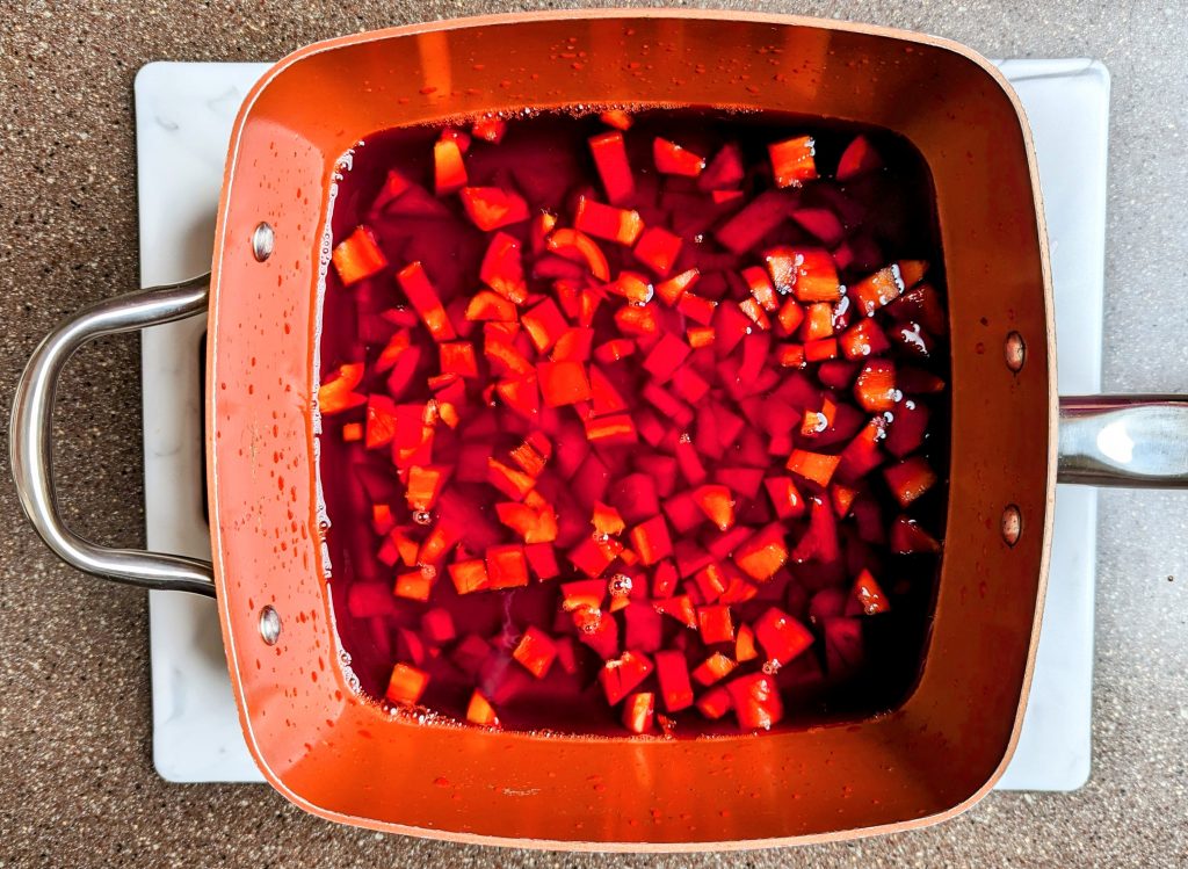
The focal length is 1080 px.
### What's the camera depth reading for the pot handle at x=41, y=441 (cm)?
approx. 30.3 cm

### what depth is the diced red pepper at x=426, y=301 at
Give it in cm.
approx. 36.5 cm

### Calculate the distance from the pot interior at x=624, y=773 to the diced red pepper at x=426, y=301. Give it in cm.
approx. 17.1 cm

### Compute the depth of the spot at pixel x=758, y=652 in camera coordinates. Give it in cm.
approx. 36.9 cm

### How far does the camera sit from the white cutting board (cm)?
approx. 36.4 cm

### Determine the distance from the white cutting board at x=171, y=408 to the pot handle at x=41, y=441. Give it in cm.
approx. 6.3 cm

